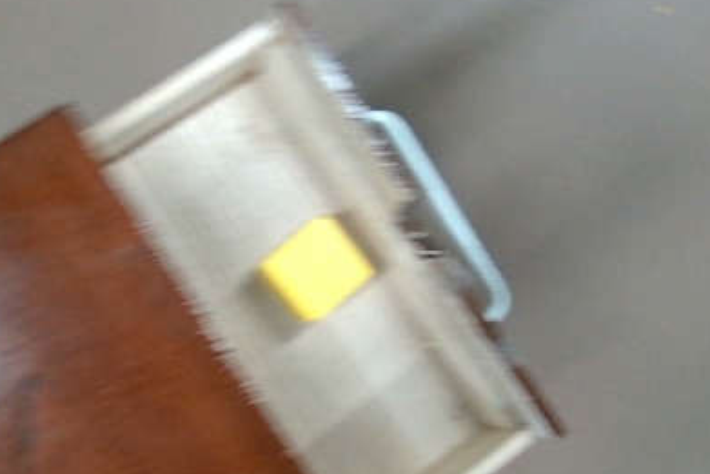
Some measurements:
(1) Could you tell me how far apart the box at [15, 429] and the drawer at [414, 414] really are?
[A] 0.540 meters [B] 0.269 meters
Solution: [B]
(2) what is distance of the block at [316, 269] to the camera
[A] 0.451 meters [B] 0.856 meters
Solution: [A]
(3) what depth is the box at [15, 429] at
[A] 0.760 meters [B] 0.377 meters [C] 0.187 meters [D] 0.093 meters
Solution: [B]
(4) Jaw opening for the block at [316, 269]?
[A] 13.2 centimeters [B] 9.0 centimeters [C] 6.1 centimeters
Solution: [C]
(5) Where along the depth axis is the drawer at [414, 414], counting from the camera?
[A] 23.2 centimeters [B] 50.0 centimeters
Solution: [B]
